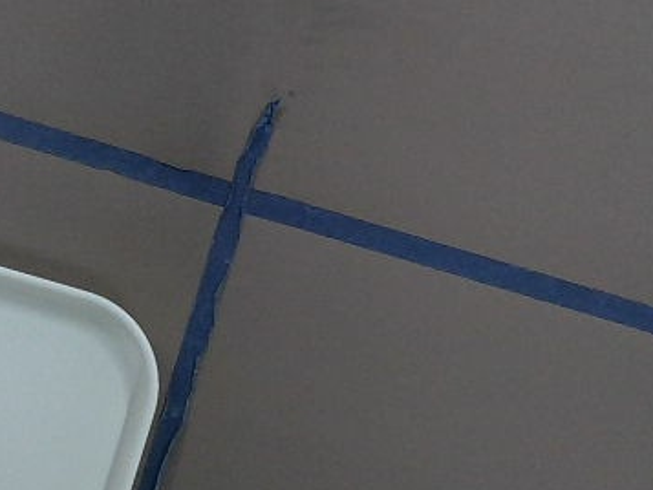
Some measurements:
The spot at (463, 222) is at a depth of 32.6 centimetres.
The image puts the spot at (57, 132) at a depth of 31.7 centimetres.
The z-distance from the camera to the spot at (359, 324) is 32.0 centimetres.
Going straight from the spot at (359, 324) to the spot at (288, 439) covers 5.1 centimetres.
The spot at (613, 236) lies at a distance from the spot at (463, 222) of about 5.8 centimetres.
